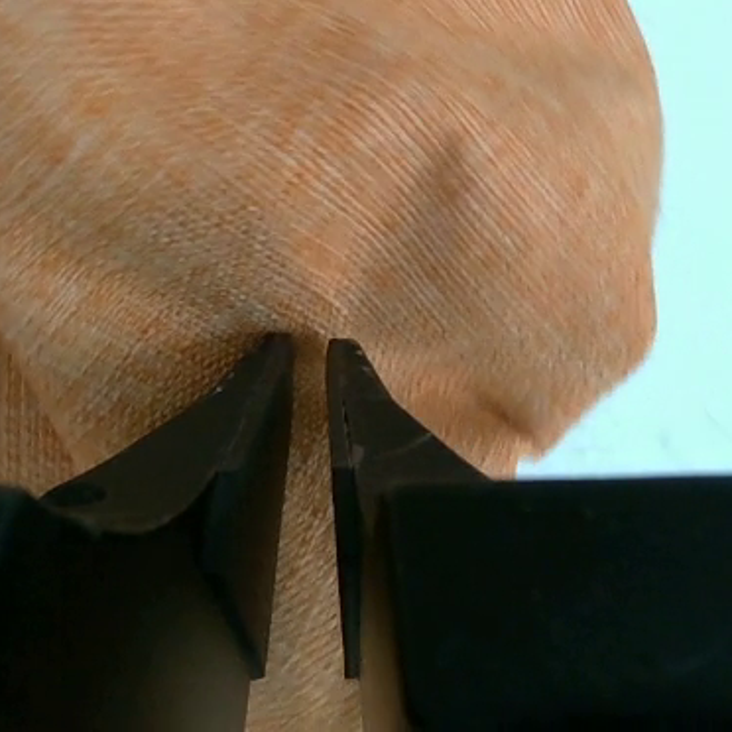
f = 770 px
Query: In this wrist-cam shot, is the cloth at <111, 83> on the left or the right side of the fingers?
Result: Left
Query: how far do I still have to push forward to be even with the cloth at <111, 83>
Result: Around 2.4 cm
